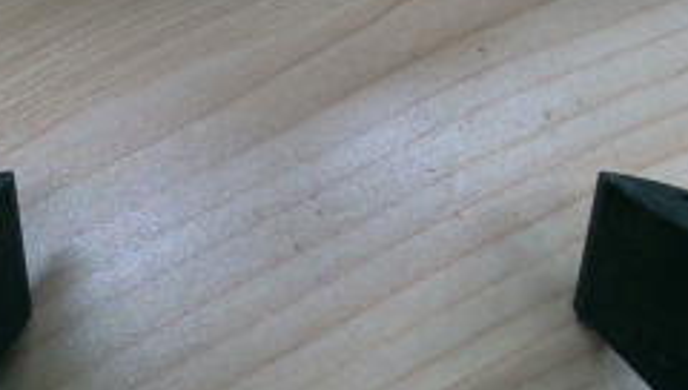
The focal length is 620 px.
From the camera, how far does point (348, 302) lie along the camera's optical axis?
0.10 meters

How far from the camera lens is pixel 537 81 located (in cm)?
12.6

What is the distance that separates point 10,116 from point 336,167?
0.199ft

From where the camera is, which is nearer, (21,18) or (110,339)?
(110,339)

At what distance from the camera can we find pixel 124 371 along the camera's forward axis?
92 mm

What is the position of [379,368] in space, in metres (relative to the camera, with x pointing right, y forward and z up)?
(0.005, 0.098, -0.026)

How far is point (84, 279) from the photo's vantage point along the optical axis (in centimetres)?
9.6

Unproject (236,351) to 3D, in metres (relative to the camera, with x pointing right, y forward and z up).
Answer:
(-0.017, 0.096, -0.024)

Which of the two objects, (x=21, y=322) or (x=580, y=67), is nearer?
(x=21, y=322)

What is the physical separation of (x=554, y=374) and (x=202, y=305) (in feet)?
0.18

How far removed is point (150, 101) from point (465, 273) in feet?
0.21

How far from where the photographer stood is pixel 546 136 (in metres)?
0.12

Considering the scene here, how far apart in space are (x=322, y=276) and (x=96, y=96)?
53 mm

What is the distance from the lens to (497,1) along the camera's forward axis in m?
0.13

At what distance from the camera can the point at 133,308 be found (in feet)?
0.31

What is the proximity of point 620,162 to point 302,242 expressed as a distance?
0.06 meters

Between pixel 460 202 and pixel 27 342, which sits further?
pixel 460 202

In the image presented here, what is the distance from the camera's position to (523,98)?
12.3cm

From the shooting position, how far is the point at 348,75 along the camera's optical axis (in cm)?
12.0

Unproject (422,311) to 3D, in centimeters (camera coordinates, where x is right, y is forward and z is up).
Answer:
(1.2, 10.3, -1.8)

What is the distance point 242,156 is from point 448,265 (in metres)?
0.04
